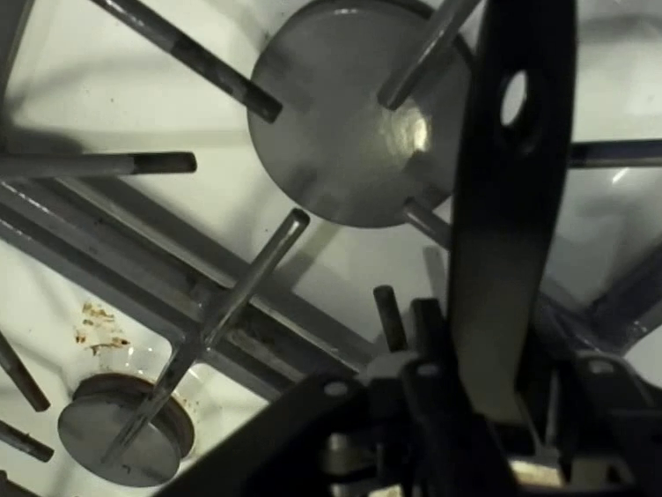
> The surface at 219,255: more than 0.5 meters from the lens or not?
No.
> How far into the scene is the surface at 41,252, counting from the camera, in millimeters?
It's 279 millimeters away.
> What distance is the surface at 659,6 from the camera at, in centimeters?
20.5 centimeters, roughly.
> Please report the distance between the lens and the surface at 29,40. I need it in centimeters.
Looks like 24.9 centimeters.
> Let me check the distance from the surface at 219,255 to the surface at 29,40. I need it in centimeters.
Around 11.1 centimeters.
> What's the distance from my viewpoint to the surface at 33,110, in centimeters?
I'd say 27.1 centimeters.
